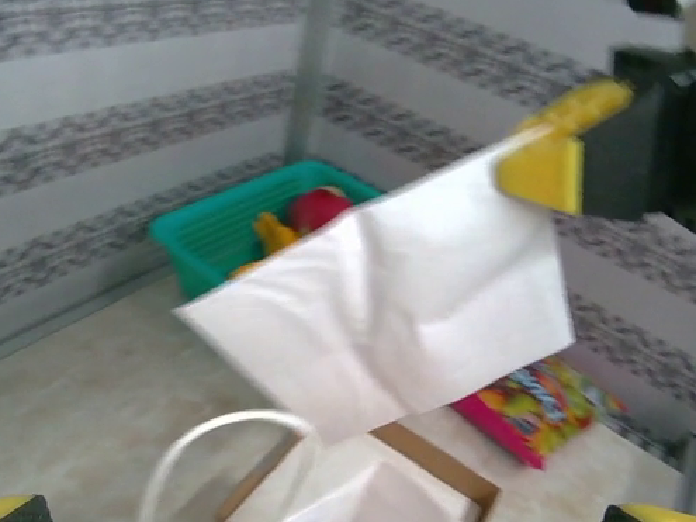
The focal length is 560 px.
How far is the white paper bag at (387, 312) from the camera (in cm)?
31.2
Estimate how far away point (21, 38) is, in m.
0.513
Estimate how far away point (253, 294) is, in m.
0.288
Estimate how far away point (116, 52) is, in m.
0.598
